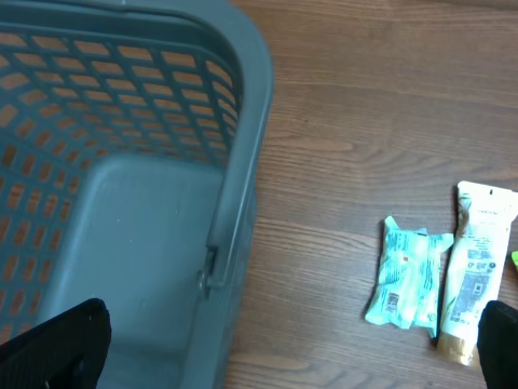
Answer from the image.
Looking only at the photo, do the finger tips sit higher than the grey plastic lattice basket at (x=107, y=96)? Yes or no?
No.
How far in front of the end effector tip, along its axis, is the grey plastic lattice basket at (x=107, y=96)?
Looks like 10.5 inches.
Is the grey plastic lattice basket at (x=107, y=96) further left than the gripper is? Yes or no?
Yes.
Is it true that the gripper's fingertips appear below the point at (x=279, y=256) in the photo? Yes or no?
Yes.
